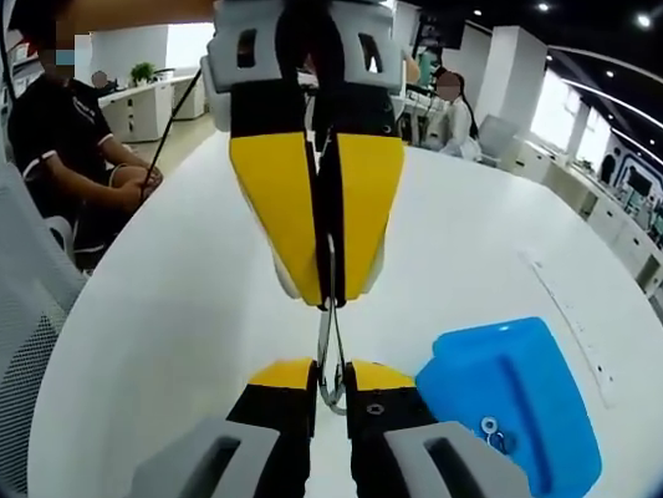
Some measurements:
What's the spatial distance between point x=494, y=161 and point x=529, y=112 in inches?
99.9 inches
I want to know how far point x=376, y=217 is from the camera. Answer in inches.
2.9 inches
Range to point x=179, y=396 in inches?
5.4 inches
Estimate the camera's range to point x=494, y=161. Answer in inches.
67.9 inches
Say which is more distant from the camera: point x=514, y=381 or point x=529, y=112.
point x=529, y=112
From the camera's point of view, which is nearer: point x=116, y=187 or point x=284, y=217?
point x=284, y=217
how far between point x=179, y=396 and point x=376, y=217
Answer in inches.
6.7 inches
